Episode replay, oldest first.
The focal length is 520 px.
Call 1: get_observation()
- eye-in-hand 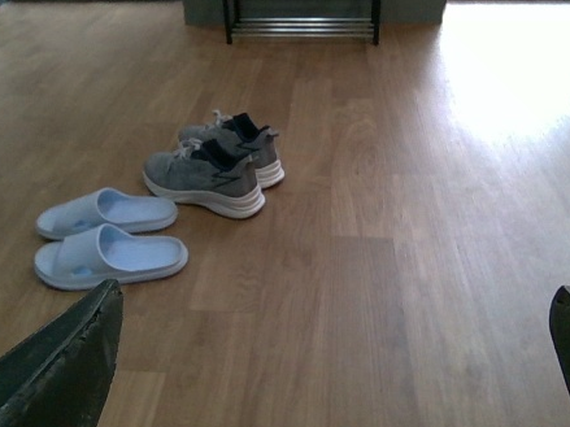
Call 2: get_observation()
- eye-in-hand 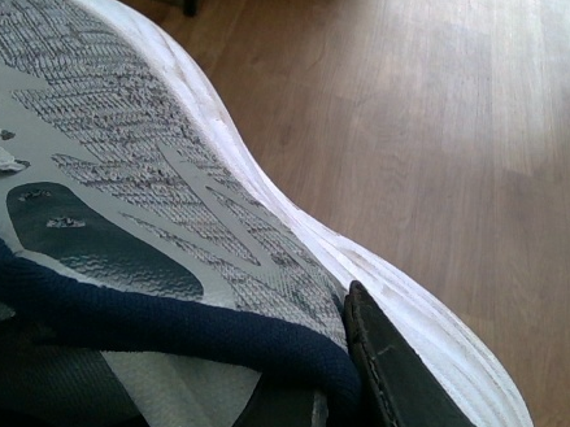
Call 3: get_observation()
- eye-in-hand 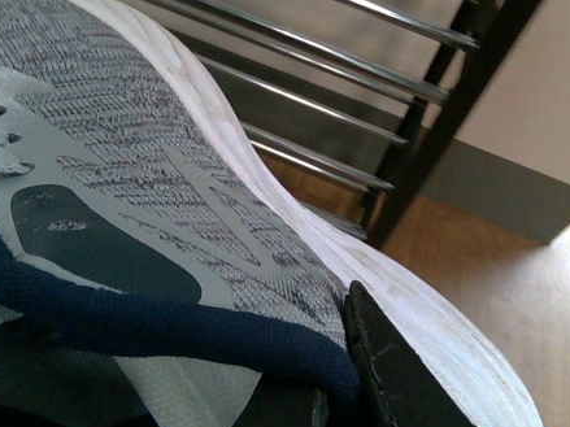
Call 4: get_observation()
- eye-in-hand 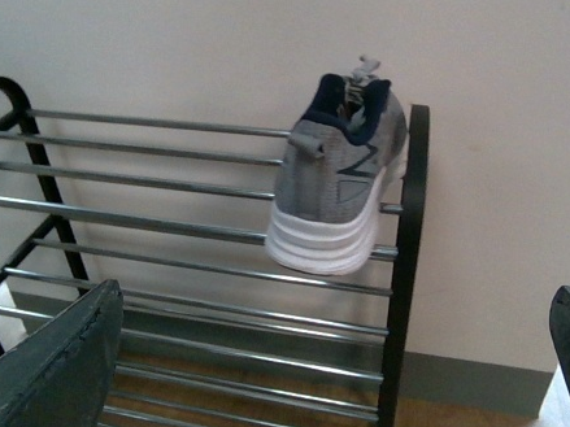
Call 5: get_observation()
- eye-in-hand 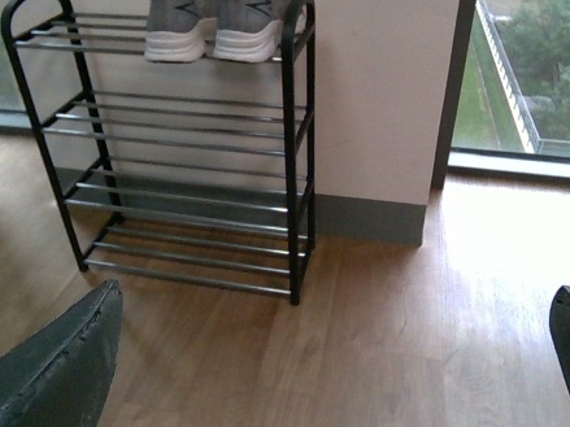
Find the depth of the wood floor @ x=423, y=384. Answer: About 35.0 in.
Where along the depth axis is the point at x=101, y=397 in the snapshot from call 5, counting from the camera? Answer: About 3.7 in.
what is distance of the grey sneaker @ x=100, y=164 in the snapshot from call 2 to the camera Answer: About 4.3 in.
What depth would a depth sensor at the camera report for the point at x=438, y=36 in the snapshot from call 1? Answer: About 66.8 in.
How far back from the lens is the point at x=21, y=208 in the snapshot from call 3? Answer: About 3.5 in.
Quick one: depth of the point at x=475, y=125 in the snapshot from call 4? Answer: About 21.9 in.
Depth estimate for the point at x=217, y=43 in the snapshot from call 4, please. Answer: About 22.0 in.
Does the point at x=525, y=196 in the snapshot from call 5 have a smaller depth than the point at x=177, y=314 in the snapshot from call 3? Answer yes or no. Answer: No.
